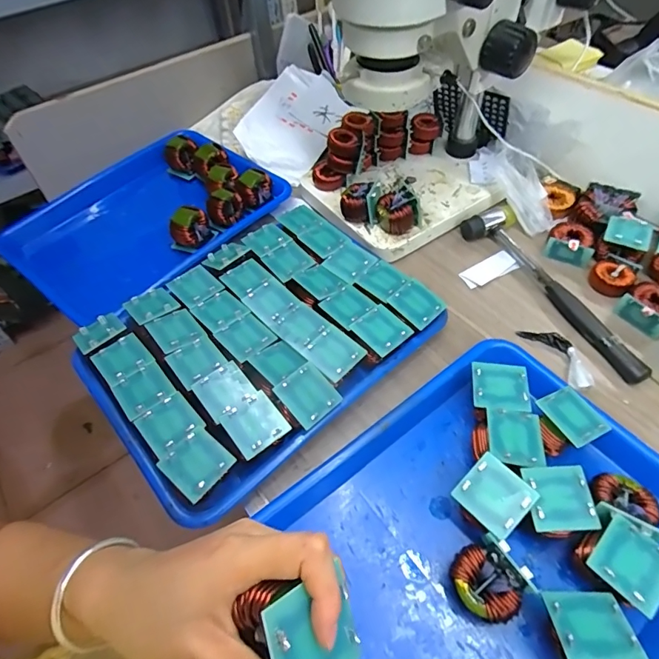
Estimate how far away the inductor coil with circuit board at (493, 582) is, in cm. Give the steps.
Opposite edges: (461, 548), (517, 614)
Physical span: about 6.2 cm
Span in the image = sqrt((517 - 461)^2 + (614 - 548)^2) = 87 px
Focal length: about 430 px
Depth = focal length * physical span / span in the image = 430 * 6.2 / 87 = 30.6 cm
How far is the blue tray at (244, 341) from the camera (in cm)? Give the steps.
Opposite edges: (162, 507), (422, 283)
Physical span: about 35.1 cm
Span in the image = sqrt((422 - 162)^2 + (507 - 283)^2) = 343 px
Depth = focal length * physical span / span in the image = 430 * 35.1 / 343 = 44.0 cm
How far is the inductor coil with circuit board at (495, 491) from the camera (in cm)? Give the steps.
Opposite edges: (467, 472), (522, 519)
Physical span: about 5.7 cm
Span in the image = sqrt((522 - 467)^2 + (519 - 472)^2) = 72 px
Depth = focal length * physical span / span in the image = 430 * 5.7 / 72 = 34.0 cm
